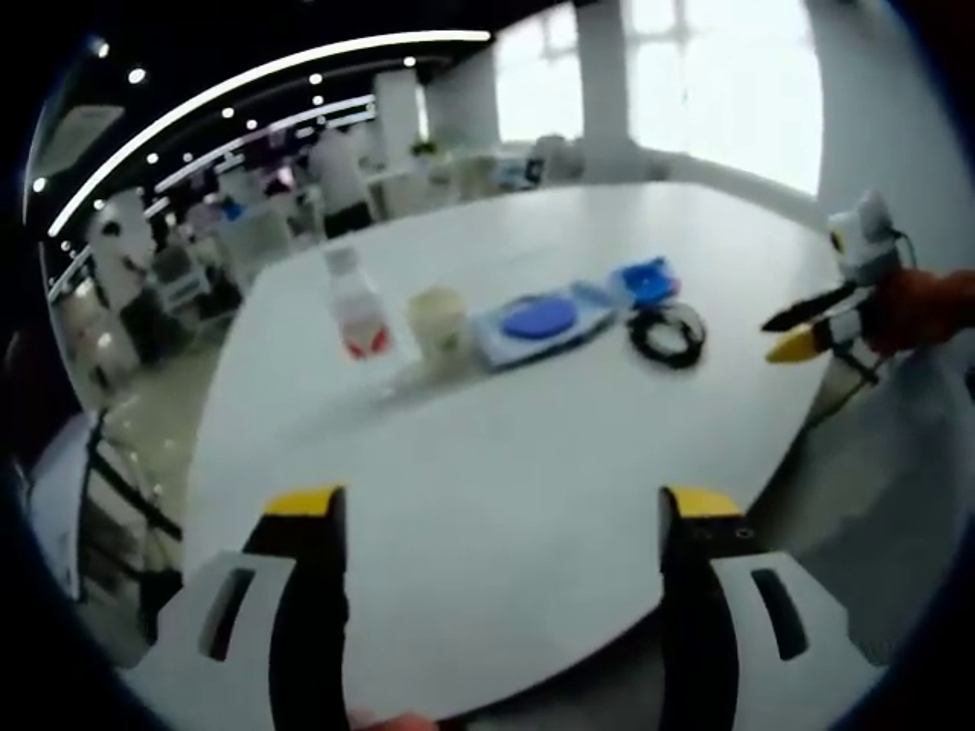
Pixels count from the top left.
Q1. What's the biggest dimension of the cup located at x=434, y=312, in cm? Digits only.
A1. 9.9

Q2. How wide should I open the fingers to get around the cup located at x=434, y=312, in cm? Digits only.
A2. 5.7

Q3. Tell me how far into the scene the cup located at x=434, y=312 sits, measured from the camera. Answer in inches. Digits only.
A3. 13.2

